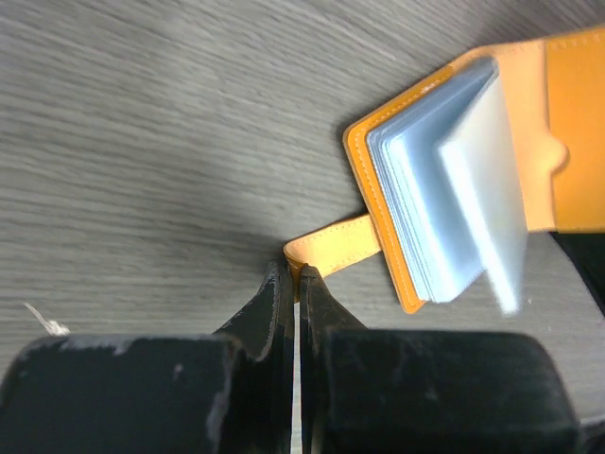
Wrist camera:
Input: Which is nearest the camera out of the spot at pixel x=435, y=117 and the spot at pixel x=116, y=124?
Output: spot at pixel x=116, y=124
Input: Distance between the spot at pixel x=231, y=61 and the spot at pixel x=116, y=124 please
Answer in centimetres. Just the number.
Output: 4.0
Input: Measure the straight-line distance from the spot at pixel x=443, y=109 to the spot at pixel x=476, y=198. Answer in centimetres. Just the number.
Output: 3.5
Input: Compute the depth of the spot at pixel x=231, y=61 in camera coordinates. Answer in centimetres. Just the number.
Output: 11.7
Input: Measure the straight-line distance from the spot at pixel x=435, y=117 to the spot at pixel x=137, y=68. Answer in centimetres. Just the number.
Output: 10.1
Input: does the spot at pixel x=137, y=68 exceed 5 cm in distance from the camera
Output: Yes
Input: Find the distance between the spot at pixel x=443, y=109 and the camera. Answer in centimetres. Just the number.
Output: 13.8
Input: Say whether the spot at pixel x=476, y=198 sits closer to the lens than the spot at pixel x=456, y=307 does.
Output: Yes
